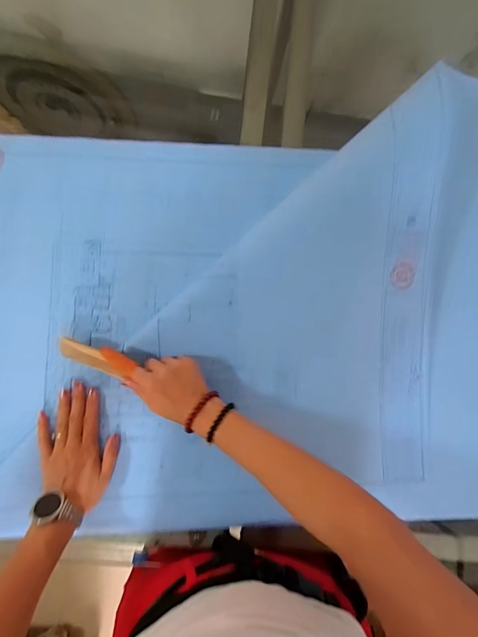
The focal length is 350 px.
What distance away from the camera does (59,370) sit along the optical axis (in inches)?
20.69

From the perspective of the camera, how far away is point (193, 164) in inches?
23.19

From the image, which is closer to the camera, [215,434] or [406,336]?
[215,434]

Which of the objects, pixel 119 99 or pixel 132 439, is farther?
pixel 119 99

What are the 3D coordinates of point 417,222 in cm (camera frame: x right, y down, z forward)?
(26.8, -14.4, 51.9)

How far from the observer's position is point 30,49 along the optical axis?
1.306m

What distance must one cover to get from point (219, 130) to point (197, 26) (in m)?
1.073

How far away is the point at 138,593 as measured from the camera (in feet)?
1.721

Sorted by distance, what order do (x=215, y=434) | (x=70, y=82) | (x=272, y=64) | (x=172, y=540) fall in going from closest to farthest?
1. (x=215, y=434)
2. (x=172, y=540)
3. (x=272, y=64)
4. (x=70, y=82)

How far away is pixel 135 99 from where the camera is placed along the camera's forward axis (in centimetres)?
164.2

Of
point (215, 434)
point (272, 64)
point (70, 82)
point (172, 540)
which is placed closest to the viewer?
point (215, 434)

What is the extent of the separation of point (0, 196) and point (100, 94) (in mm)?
1325

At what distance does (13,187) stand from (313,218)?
18.77 inches

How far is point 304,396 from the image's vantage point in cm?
54.9

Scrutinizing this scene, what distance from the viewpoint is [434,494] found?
0.574m

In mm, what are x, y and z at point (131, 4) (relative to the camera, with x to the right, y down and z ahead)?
(-524, -1536, 1692)

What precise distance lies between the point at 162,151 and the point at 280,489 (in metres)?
0.550

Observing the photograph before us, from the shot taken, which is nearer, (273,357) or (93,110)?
(273,357)

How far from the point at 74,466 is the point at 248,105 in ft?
2.147

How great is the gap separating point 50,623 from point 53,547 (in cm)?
122.8

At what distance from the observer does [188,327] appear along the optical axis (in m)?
0.516

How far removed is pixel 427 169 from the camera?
0.493m

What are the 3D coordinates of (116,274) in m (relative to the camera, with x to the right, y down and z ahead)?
(-0.194, -0.070, 0.547)
